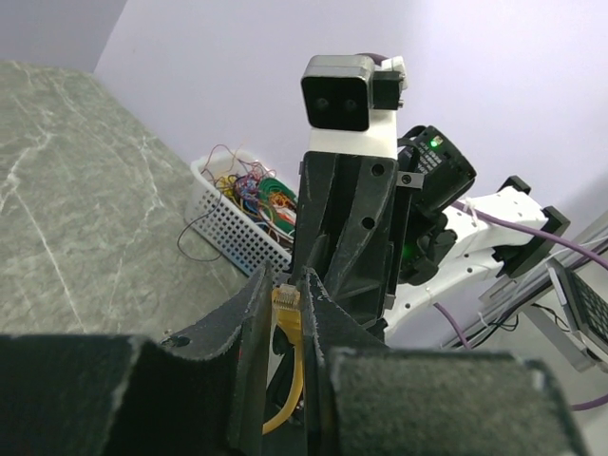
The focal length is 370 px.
Operator: I need the depth offset of the point at (458, 225) relative to the point at (403, 170), please.
(A) 10.0 cm
(B) 4.9 cm
Robot: (A)
Operator: So how far away from us is the point at (195, 130) in this picture?
(A) 140.0 cm
(B) 82.7 cm
Robot: (B)
Operator: Tell me which of the point at (339, 131) and the point at (603, 243) is more distant from the lens.
(A) the point at (603, 243)
(B) the point at (339, 131)
Robot: (A)
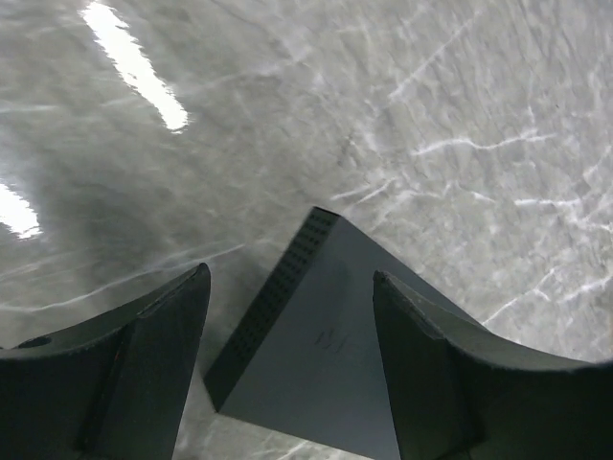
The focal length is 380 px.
Operator: I need the depth offset of the point at (271, 208) relative to the point at (133, 249), please.
(A) 2.4 cm
(B) 4.7 cm
Robot: (A)
Operator: So how far away from us is the point at (365, 441) in this picture?
(A) 97.3 cm
(B) 20.3 cm
(C) 213.2 cm
(D) 44.4 cm
Robot: (B)
Operator: Tell me which of the point at (444, 277) and the point at (382, 107) is more distant from the lens.
(A) the point at (444, 277)
(B) the point at (382, 107)
Robot: (A)
